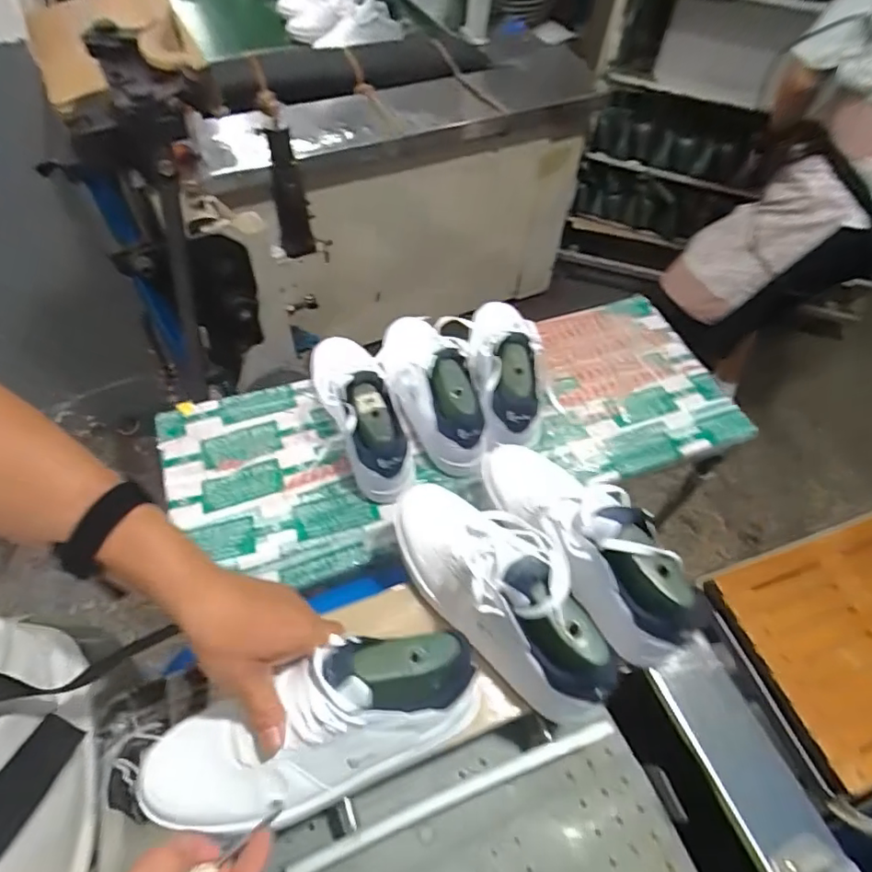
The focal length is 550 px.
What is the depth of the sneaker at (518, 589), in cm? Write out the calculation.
Edge pixels: (408, 490), (607, 699)
Real span across the view ≈ 28.3 cm
Span in pixels = √((607 - 408)² + (699 - 490)²) = 289 px
Depth = focal length × real span / span in pixels = 550 × 28.3 / 289 = 53.9 cm
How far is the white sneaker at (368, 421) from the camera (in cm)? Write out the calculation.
Edge pixels: (329, 337), (399, 496)
Real span across the view ≈ 24.0 cm
Span in pixels = √((399 - 329)² + (496 - 337)²) = 174 px
Depth = focal length × real span / span in pixels = 550 × 24.0 / 174 = 75.9 cm
